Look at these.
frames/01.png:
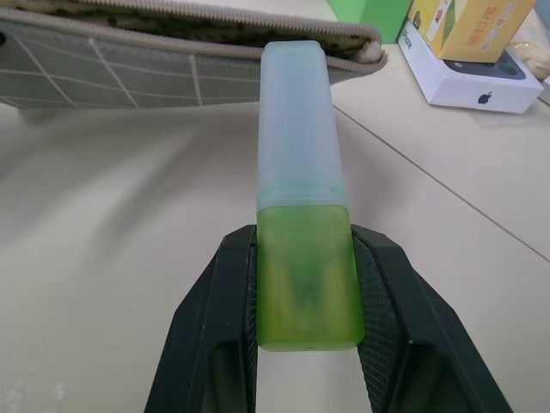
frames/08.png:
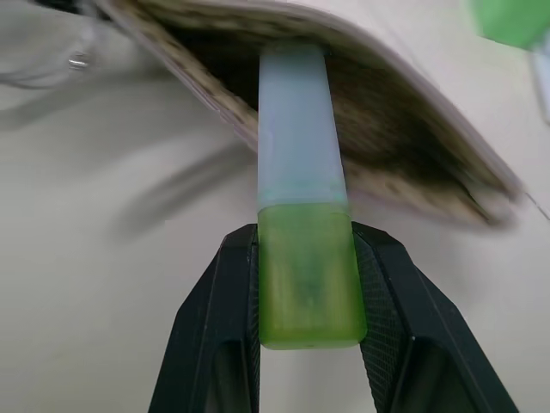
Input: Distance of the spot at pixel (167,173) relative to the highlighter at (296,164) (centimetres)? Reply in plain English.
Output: Between the highlighter at (296,164) and the spot at pixel (167,173), the distance is 9.9 cm.
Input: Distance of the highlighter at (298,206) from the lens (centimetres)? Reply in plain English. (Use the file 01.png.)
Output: The highlighter at (298,206) has a depth from the camera of 9.0 cm.
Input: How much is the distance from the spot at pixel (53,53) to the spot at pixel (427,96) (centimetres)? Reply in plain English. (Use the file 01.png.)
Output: The distance separating the spot at pixel (53,53) and the spot at pixel (427,96) is roughly 29.3 cm.
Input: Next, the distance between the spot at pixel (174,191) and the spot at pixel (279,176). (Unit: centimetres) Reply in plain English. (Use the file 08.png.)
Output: From the spot at pixel (174,191) to the spot at pixel (279,176) it is 9.1 cm.
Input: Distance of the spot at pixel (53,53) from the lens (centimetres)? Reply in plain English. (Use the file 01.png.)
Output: The distance from the camera to the spot at pixel (53,53) is 15.0 cm.
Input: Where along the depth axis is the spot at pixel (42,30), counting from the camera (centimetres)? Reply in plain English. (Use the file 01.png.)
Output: In camera coordinates, the spot at pixel (42,30) has a depth of 13.6 cm.
